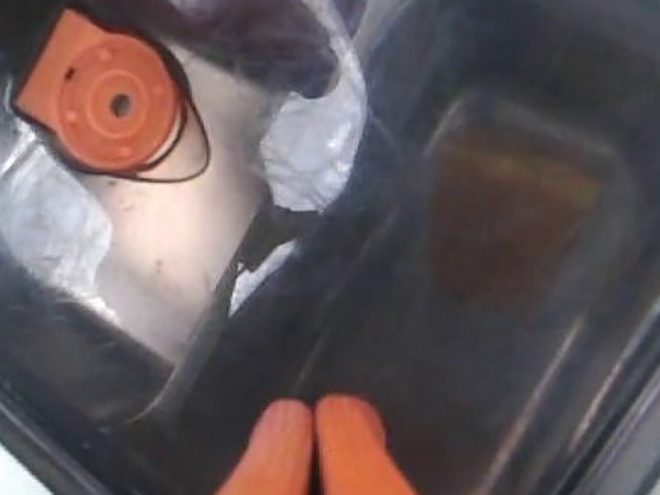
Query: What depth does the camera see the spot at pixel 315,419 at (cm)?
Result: Roughly 10.6cm.
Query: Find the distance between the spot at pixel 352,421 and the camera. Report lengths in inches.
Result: 4.2in or so.
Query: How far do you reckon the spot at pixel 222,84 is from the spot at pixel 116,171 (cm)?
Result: Around 4.6cm.
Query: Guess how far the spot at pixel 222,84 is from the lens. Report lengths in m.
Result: Around 0.236m.
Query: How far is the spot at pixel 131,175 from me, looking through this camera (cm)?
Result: That's 24.4cm.
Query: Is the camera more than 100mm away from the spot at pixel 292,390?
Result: yes
